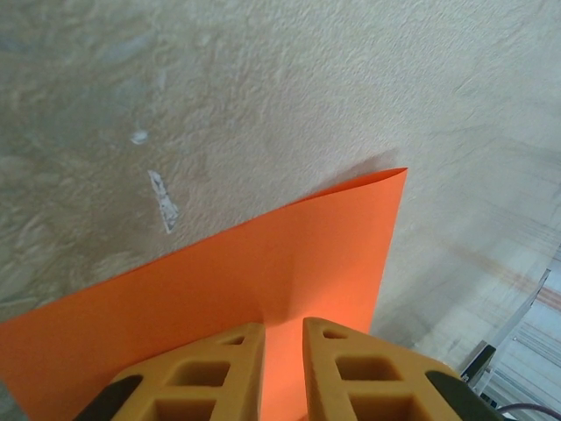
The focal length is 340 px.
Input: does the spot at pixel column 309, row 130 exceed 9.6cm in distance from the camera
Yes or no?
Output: No.
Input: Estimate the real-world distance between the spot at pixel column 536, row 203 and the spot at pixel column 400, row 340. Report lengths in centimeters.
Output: 16.8cm.
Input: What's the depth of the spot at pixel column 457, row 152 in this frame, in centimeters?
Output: 12.5cm.
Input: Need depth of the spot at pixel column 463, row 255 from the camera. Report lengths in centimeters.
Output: 19.0cm.
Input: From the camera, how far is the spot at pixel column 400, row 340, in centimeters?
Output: 18.1cm.
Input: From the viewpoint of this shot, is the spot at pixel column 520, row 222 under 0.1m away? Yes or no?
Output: No.
